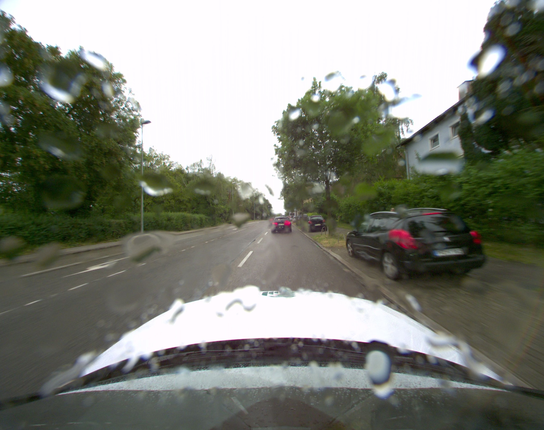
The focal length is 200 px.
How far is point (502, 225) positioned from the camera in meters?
6.27

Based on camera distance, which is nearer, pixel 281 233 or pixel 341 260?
pixel 341 260

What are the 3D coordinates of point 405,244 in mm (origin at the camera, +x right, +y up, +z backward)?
(2627, -609, -4125)

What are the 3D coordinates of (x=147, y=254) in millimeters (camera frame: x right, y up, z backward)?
(-5713, -1790, -9091)

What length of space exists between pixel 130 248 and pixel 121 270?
733cm

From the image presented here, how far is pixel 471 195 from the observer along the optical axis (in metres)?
7.23

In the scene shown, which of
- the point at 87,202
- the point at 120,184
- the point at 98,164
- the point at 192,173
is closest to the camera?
the point at 98,164

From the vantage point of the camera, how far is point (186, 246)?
11.3 m

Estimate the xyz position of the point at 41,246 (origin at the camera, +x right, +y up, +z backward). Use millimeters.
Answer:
(-13354, -1820, -11606)

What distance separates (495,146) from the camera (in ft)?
24.3

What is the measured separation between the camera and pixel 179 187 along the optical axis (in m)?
43.7

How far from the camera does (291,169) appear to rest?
448 inches

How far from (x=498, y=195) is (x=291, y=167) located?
8.16 metres

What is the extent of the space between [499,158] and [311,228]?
12.1m

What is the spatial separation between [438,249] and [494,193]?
478 cm

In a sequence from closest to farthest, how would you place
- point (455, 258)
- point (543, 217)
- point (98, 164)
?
1. point (455, 258)
2. point (543, 217)
3. point (98, 164)

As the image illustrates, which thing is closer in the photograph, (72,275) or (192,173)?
(72,275)

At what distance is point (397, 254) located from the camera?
4.20m

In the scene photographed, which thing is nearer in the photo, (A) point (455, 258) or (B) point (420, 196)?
(A) point (455, 258)

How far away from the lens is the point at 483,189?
6.70 meters

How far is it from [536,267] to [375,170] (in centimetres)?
1900

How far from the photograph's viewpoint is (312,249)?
29.6 ft

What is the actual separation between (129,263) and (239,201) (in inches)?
2874
